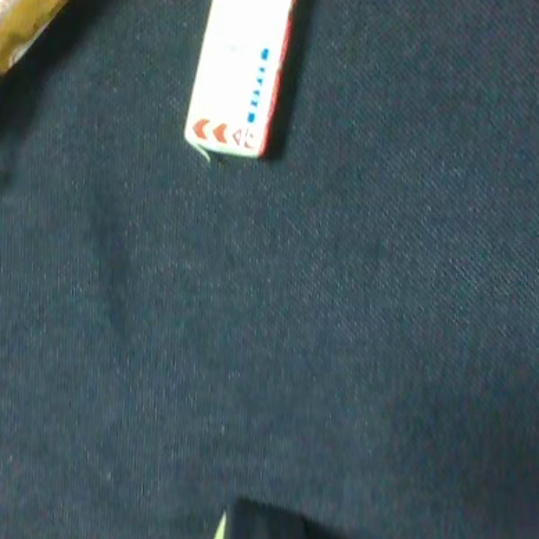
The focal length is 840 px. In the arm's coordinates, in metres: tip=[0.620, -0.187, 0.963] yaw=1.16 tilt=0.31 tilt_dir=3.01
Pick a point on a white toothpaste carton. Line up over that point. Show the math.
White toothpaste carton: at (250, 17)
Going straight down, the gripper lands at: (240, 298)
Error right in the picture ≈ 0.003 m
Error up in the picture ≈ 0.106 m
Picture right, in the arm's axes = (cos(yaw), sin(yaw)) = (cos(1.16), sin(1.16)) = (0.399, 0.917)
Picture up, in the arm's axes = (-sin(yaw), cos(yaw)) = (-0.917, 0.399)
Move = error right × picture right + error up × picture up = 0.003 × (0.399, 0.917) + 0.106 × (-0.917, 0.399) = (-0.096, 0.045) m
New position = tip + move = (0.620, -0.187) + (-0.096, 0.045) = (0.524, -0.142) m
Distance to move = √((-0.096)² + 0.045²) = 0.106 m
Lined up before moving (within 0.02 m)? 0.106 ≥ 0.02, so no
